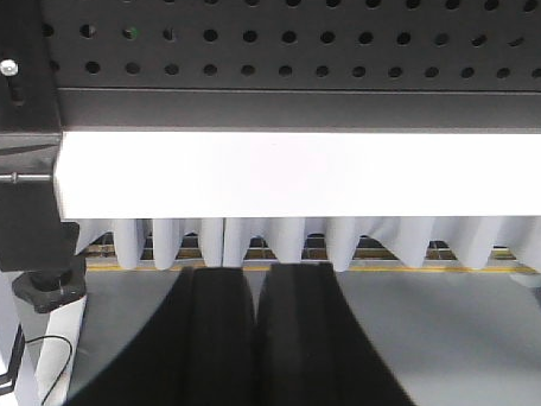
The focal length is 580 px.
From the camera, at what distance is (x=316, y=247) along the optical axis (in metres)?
1.359

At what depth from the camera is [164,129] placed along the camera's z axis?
273mm

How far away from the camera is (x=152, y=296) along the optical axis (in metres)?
1.264

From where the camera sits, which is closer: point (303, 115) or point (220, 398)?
point (220, 398)

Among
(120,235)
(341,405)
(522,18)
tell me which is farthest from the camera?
(120,235)

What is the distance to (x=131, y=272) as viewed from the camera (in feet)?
4.300

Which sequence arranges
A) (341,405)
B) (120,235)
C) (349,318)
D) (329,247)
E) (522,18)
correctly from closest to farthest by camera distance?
(341,405) < (349,318) < (522,18) < (120,235) < (329,247)

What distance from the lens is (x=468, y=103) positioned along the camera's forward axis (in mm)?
276

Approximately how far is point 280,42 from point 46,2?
96 millimetres

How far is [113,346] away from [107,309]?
0.307 feet

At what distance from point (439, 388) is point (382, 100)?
3.335 ft

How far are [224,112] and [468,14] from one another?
114 millimetres

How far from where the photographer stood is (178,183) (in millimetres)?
257

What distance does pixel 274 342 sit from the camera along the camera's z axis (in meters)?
0.089

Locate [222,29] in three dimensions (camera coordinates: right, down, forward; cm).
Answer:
(-2.0, -7.3, 23.9)

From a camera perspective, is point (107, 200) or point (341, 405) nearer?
point (341, 405)

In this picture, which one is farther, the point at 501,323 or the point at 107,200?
the point at 501,323

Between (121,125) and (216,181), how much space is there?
0.180 feet

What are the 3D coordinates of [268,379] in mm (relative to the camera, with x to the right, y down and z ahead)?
(0, 24, 81)

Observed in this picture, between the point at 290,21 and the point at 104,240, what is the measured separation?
1.167m

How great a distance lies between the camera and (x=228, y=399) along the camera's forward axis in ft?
0.247

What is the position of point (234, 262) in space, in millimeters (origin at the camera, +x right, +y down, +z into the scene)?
(-76, 124, 1229)

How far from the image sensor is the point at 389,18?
24.2cm
